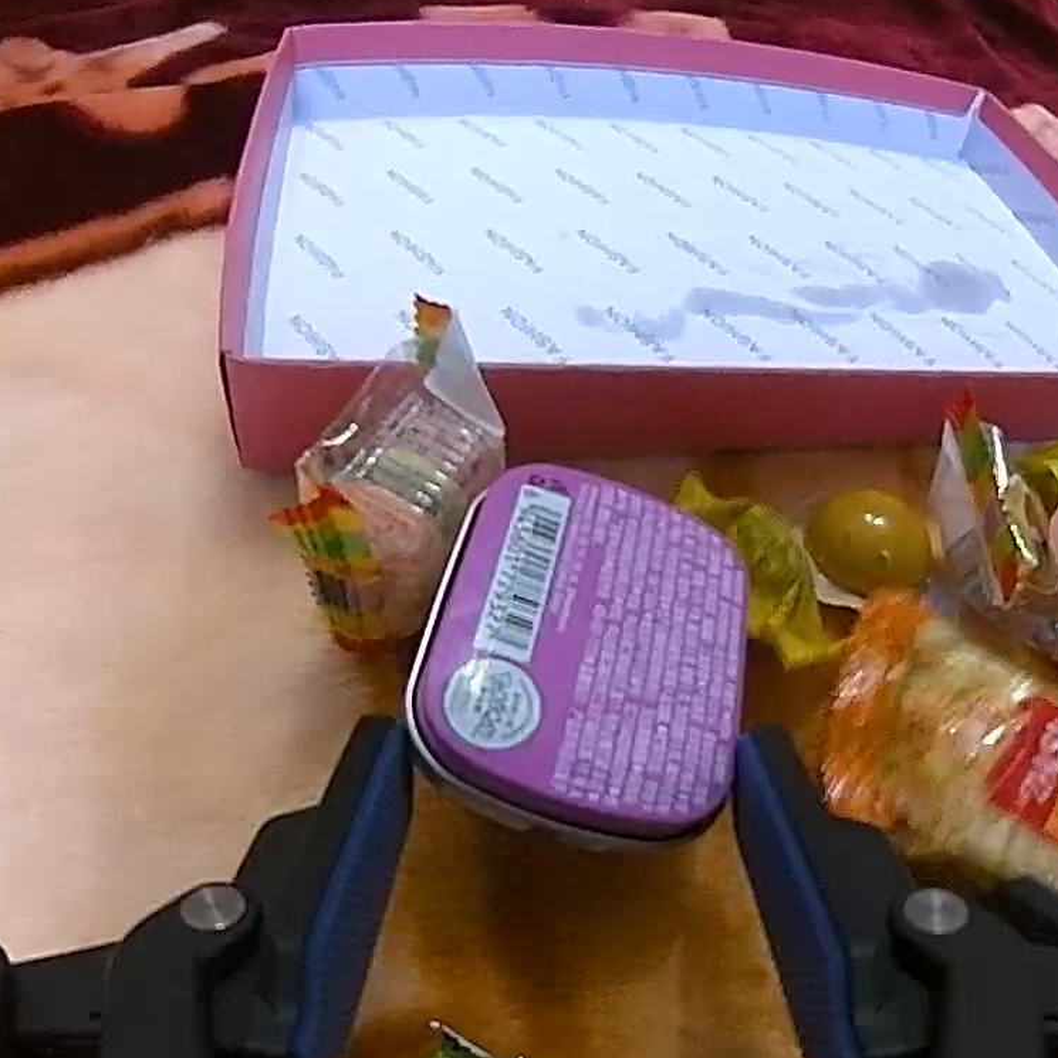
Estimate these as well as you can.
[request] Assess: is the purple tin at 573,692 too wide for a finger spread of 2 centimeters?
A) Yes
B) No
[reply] A)
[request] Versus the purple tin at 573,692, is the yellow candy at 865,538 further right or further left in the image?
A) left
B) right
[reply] B)
